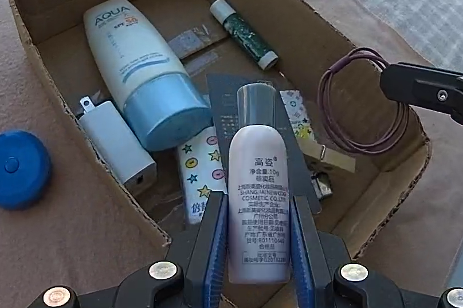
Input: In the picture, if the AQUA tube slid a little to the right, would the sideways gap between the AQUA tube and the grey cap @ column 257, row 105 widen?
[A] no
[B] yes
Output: A
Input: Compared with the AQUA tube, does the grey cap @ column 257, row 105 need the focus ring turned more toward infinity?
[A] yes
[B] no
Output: B
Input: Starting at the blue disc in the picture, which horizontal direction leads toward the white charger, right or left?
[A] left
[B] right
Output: B
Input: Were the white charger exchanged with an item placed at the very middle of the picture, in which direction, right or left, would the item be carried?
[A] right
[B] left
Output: B
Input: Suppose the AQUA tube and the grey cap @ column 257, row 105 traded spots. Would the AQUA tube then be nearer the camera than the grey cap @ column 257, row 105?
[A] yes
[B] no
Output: A
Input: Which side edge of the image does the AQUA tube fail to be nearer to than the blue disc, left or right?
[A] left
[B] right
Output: A
